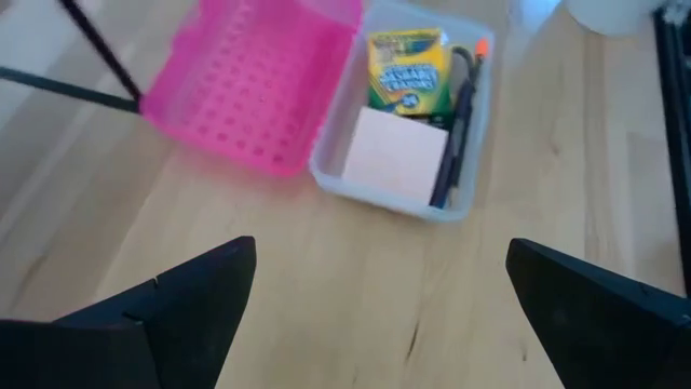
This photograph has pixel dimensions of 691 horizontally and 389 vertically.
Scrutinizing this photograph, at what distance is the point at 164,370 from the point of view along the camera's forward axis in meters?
0.067

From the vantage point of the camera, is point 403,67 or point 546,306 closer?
point 546,306

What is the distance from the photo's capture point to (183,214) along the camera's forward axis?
28.3cm

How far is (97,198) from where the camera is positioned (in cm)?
28.1

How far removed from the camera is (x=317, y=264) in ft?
0.918

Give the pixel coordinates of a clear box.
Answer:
[466, 205]

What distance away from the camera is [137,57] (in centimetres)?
33.7

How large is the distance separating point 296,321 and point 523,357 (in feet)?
0.584

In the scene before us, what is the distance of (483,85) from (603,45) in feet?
0.698

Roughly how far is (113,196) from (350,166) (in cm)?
19.5

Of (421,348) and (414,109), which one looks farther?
(414,109)

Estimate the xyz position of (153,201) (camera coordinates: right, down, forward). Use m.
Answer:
(-0.159, 0.003, 0.284)

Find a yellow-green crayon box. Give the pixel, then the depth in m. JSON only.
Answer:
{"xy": [409, 69], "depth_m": 0.319}

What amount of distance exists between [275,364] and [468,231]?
0.620 ft

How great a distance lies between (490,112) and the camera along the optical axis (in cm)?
35.8

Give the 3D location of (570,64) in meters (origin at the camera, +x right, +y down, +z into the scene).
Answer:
(0.255, -0.154, 0.398)

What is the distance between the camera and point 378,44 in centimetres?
33.4

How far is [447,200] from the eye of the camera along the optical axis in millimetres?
302
